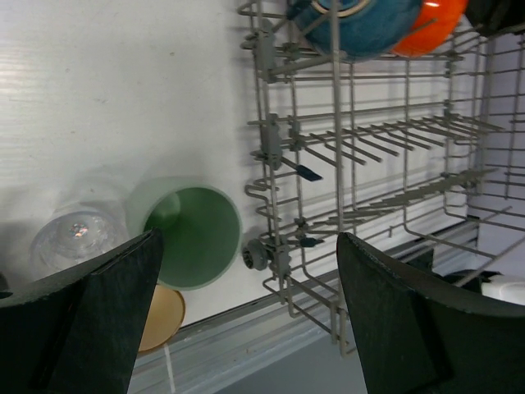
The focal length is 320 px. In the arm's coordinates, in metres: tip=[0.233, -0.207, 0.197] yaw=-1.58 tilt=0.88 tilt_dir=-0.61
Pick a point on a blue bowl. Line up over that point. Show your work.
Blue bowl: at (372, 29)
Going straight down, the gripper lands at: (144, 185)
Error right in the image ≈ 0.157 m
Error up in the image ≈ 0.132 m
Image right, in the arm's axes = (cos(yaw), sin(yaw)) = (cos(-1.58), sin(-1.58)) = (-0.009, -1.000)
Image up, in the arm's axes = (-sin(yaw), cos(yaw)) = (1.000, -0.009)
Move = error right × image right + error up × image up = 0.157 × (-0.009, -1.000) + 0.132 × (1.000, -0.009) = (0.131, -0.158) m
New position = tip + move = (0.233, -0.207) + (0.131, -0.158) = (0.364, -0.365) m
Length of the move = √(0.131² + (-0.158)²) = 0.205 m
Lined up already (within 0.02 m)? 0.205 ≥ 0.02, so no
